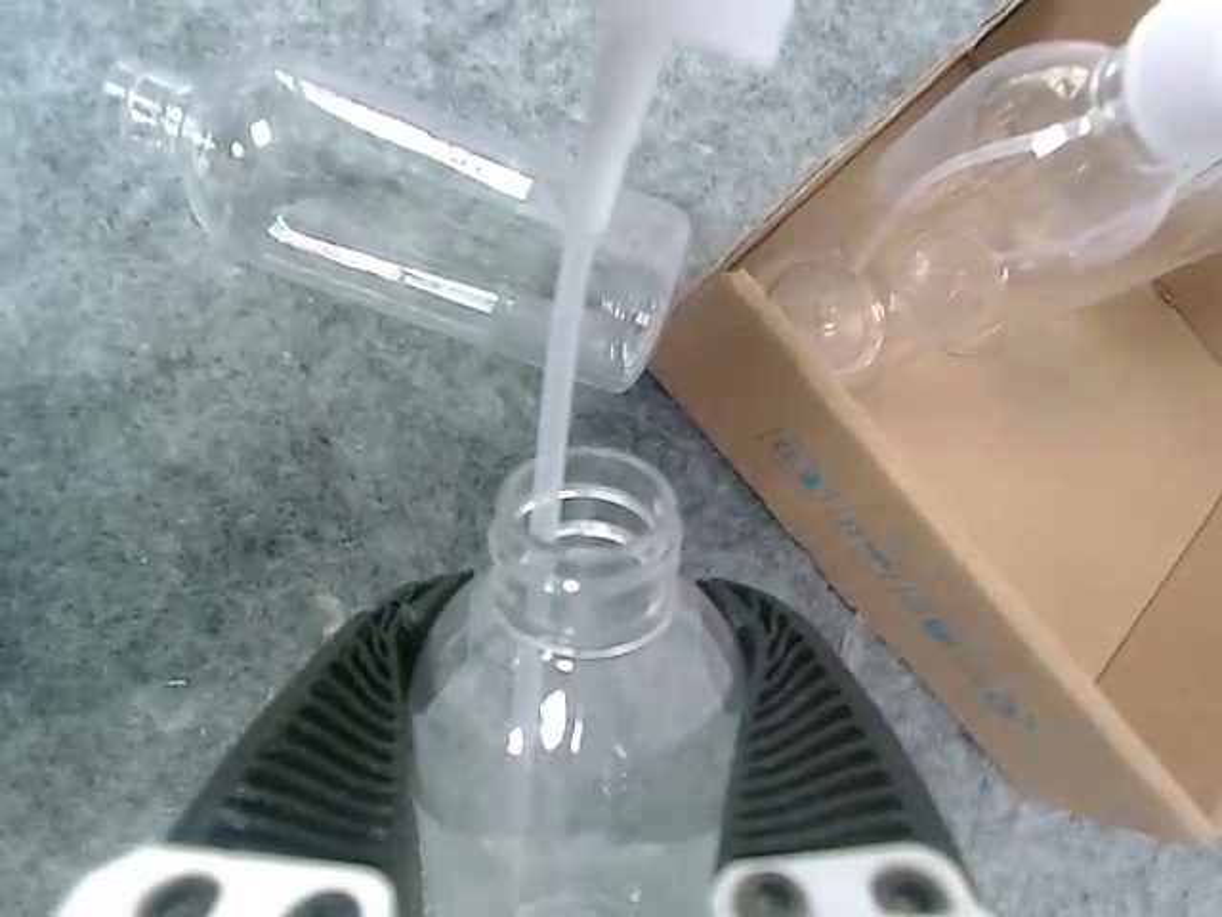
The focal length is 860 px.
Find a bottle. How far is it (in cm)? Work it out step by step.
Position in the image: (575, 698)
Opposite edges: (413, 682), (739, 682)
Apparent size = 739 - 413 = 326 px
Real size ≈ 4.1 cm
Distance = focal length · real size / apparent size = 860 · 4.1 / 326 = 10.8 cm
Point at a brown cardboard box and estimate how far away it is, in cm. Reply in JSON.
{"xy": [1012, 511], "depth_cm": 23.8}
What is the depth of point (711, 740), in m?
0.106
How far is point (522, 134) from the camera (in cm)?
21.2
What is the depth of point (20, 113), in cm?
17.9
